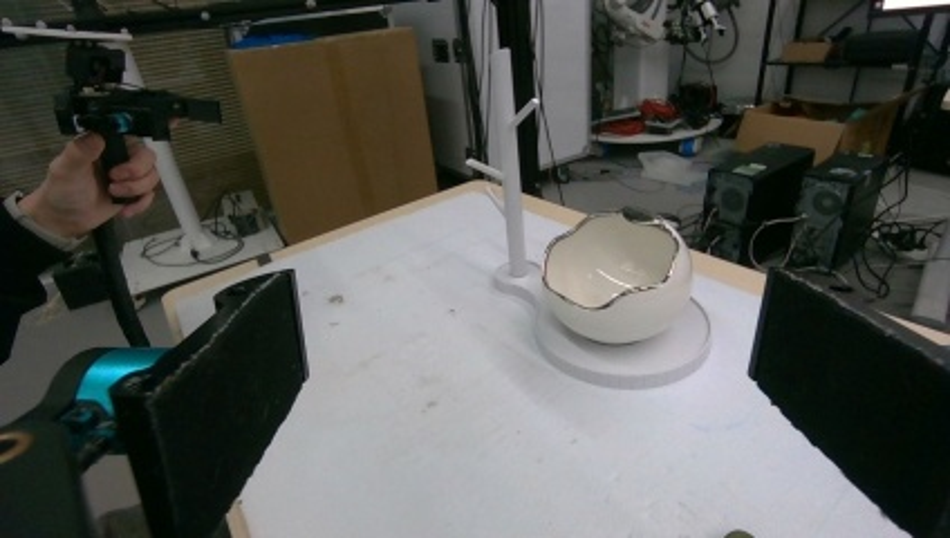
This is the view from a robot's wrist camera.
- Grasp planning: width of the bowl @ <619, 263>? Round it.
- approximately 13 centimetres
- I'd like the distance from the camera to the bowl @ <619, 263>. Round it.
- approximately 47 centimetres
